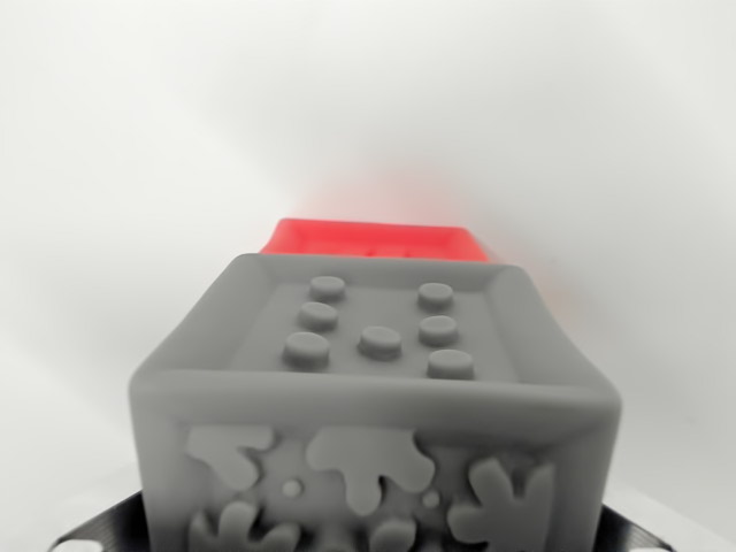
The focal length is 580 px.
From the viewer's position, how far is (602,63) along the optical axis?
0.504 feet

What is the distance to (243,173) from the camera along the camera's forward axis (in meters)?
0.162

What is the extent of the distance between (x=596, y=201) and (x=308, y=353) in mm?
118

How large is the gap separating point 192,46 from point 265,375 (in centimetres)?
11.6

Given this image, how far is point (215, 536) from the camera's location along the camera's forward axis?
0.074m

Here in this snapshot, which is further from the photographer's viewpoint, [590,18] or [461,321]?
[590,18]

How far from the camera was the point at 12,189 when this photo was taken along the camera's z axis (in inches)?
6.42

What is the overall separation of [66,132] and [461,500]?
14.5 centimetres

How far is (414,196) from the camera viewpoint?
16.3cm

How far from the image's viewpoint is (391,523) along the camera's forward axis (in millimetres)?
72

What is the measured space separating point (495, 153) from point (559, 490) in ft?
0.352

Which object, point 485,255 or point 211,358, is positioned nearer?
point 211,358

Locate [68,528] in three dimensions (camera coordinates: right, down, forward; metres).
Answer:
(-0.040, 0.033, 0.076)

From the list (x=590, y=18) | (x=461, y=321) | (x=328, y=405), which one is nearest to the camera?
(x=328, y=405)

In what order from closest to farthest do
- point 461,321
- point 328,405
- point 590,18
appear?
point 328,405 < point 461,321 < point 590,18

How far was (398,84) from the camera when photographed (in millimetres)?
155

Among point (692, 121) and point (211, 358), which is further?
point (692, 121)

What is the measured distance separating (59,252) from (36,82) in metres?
0.046

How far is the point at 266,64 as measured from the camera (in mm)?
154

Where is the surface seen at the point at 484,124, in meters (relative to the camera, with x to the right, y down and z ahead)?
(0.029, -0.041, 0.158)

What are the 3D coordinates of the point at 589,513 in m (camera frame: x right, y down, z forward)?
(0.027, 0.030, 0.074)

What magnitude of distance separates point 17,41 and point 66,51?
0.50 inches

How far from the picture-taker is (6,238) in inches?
6.58
